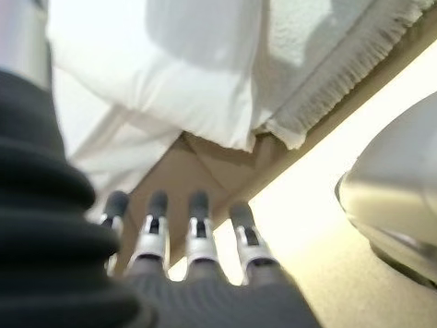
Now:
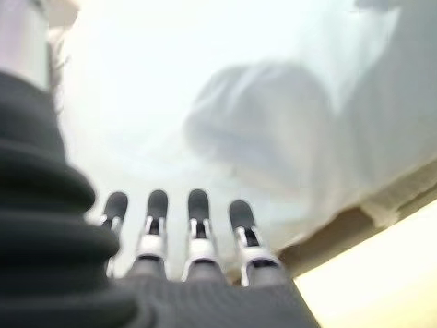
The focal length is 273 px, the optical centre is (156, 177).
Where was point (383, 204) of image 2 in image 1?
[292, 128]
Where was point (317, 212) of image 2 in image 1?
[234, 139]
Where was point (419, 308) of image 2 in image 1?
[339, 224]
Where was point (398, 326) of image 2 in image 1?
[323, 243]
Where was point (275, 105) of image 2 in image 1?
[184, 40]
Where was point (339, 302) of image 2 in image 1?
[274, 233]
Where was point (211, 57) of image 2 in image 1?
[124, 2]
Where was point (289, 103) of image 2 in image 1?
[196, 36]
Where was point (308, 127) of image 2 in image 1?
[215, 58]
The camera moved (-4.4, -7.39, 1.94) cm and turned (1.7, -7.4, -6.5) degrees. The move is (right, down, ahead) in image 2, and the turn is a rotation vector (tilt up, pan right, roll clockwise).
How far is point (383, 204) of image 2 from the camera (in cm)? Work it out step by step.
In image 1: (292, 128)
Lens distortion: small
Corrected for the turn = (292, 128) rotated by (-1.7, 7.4, 6.5) degrees = (343, 152)
Parallax in y = 152 - 204 = -52 px
Pixels from centre = 152 - 177 = -25 px
Depth = (focal length * move down - pixels from centre * move ahead) / parallax = (273 * (-7.39) - (-25) * 1.94) / (-52) = (-2017.47 - (-48.5)) / (-52) = -1968.97 / (-52) = 37.9 cm
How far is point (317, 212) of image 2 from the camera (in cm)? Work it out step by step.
In image 1: (234, 139)
Lens distortion: small
Corrected for the turn = (234, 139) rotated by (-1.7, 7.4, 6.5) degrees = (277, 157)
Parallax in y = 157 - 212 = -55 px
Pixels from centre = 157 - 177 = -20 px
Depth = (focal length * move down - pixels from centre * move ahead) / parallax = (273 * (-7.39) - (-20) * 1.94) / (-55) = (-2017.47 - (-38.8)) / (-55) = -1978.67 / (-55) = 36.0 cm
